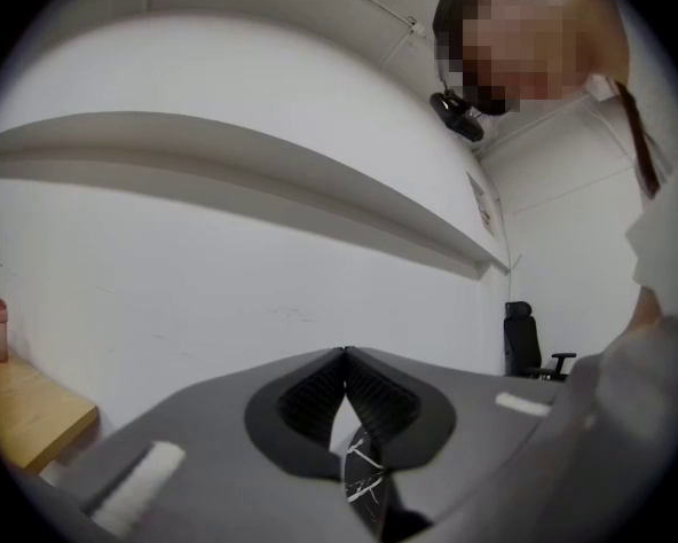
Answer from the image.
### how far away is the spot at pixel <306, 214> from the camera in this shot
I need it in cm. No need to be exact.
55 cm

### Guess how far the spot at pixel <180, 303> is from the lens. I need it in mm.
333 mm

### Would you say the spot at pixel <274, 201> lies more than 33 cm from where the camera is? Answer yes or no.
yes

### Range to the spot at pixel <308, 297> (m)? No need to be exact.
0.50 m

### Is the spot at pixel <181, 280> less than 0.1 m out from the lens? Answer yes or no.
no

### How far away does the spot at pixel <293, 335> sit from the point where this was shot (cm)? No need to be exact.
46 cm

